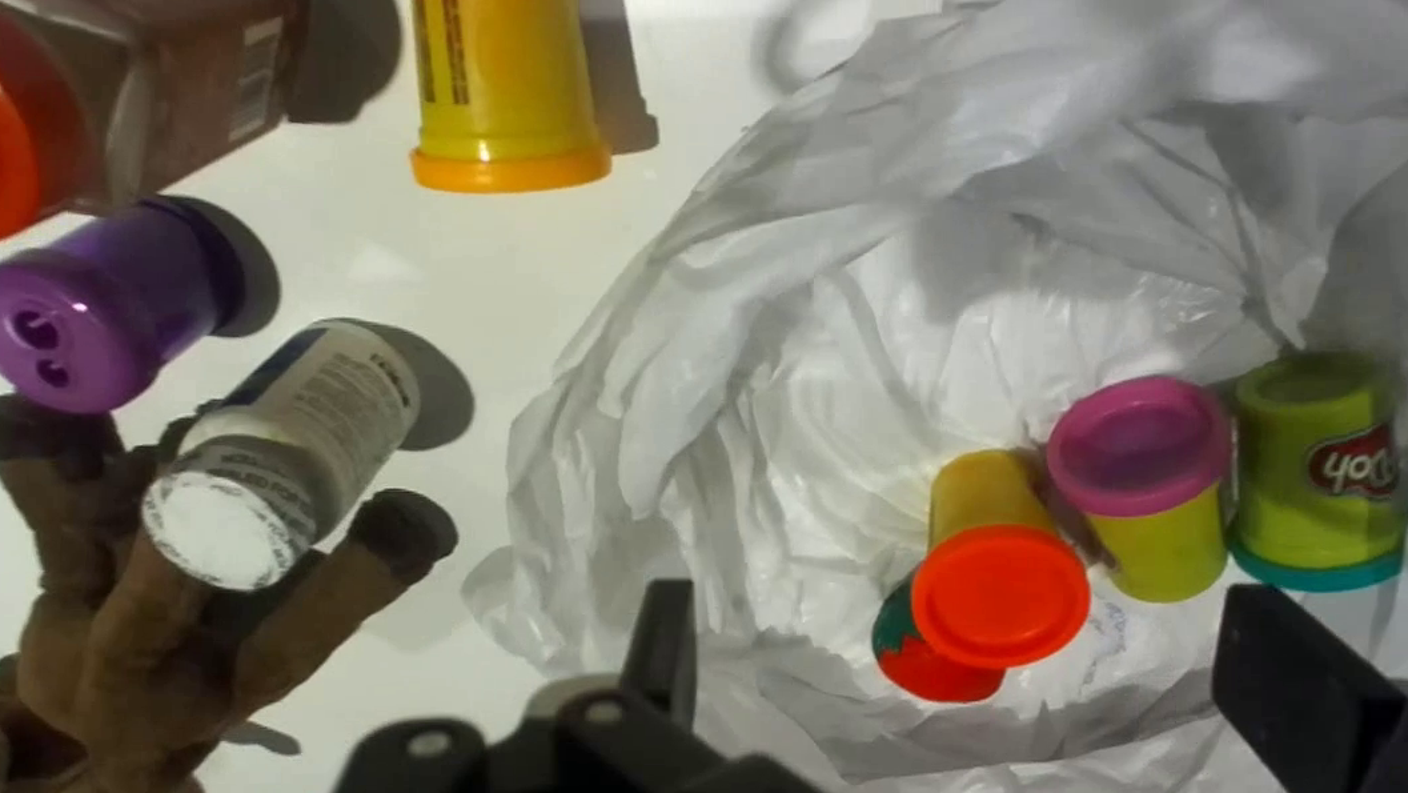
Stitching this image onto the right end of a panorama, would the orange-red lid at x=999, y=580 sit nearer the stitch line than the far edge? No.
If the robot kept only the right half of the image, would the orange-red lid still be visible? Yes.
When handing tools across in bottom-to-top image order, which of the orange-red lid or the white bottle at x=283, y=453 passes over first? The orange-red lid.
